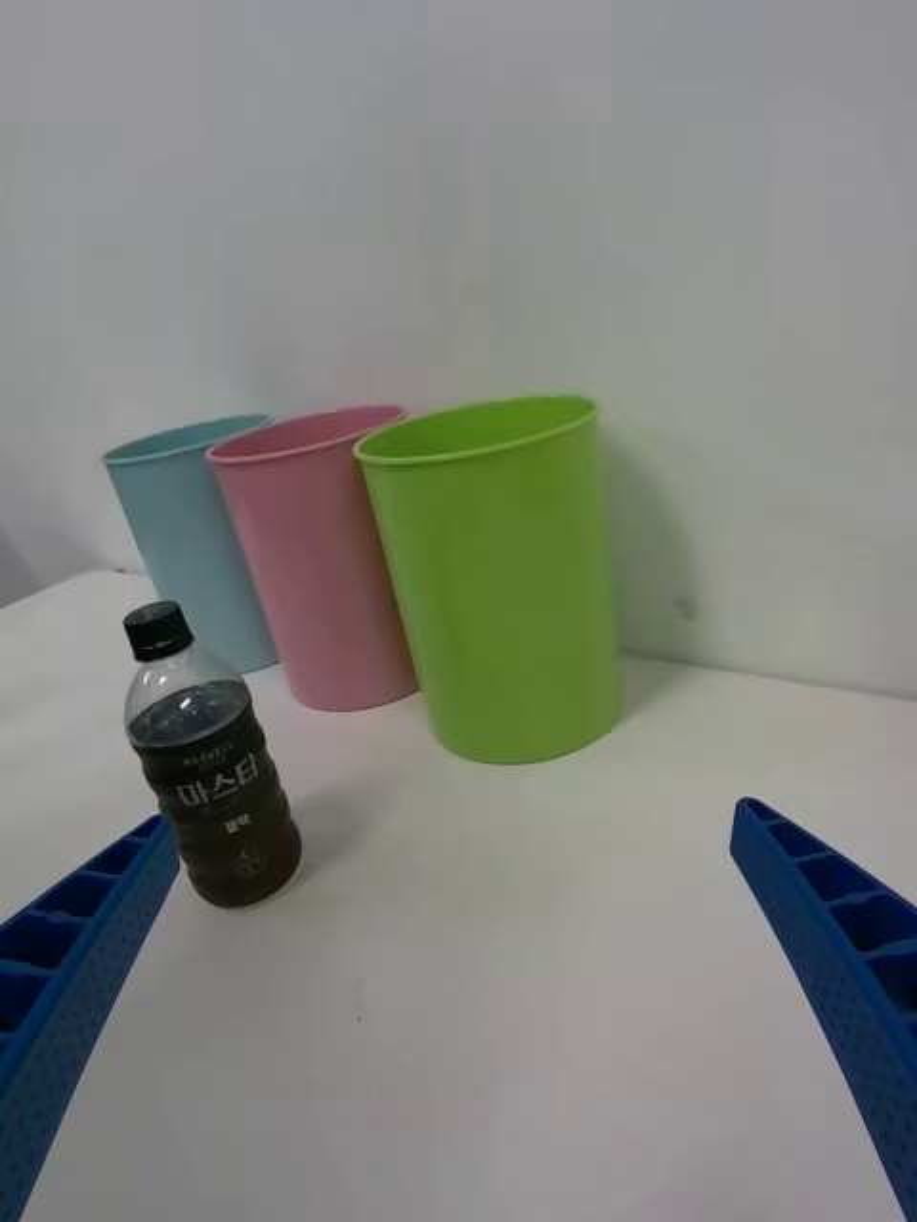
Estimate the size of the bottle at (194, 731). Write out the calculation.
Actual span: about 18.6 cm
Edges: (149, 603), (255, 902)
Span in the image = sqrt((255 - 149)^2 + (902 - 603)^2) = 317 px
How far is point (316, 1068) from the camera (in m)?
0.340
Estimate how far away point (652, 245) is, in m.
0.479
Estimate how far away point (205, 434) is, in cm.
77.7
